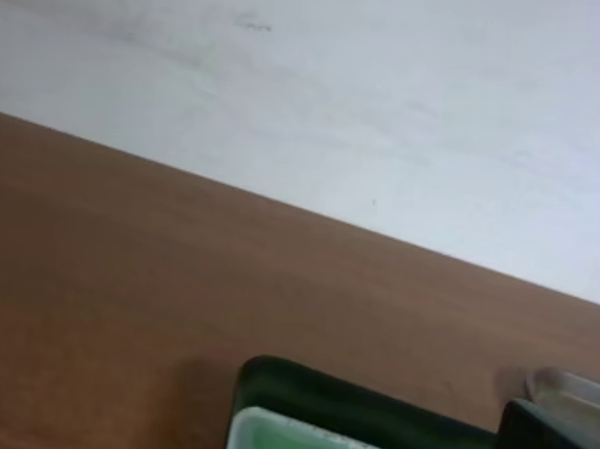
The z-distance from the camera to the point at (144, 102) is 57.3 cm.
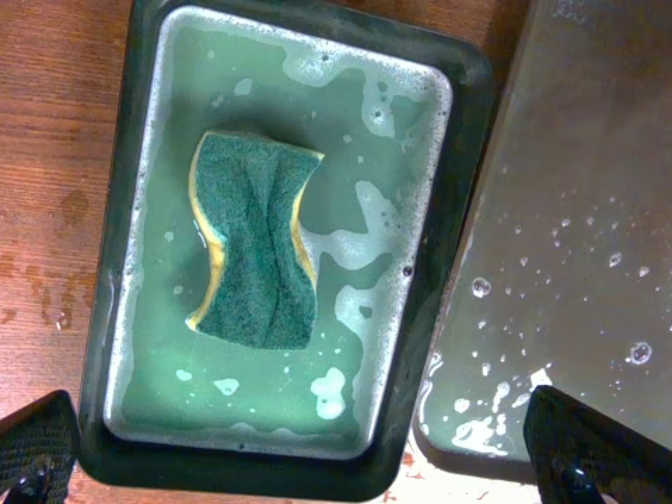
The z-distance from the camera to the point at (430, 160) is 28.2 cm.
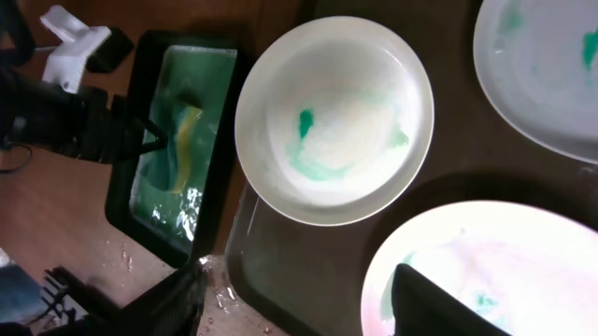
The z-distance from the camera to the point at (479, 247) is 22.8 cm.
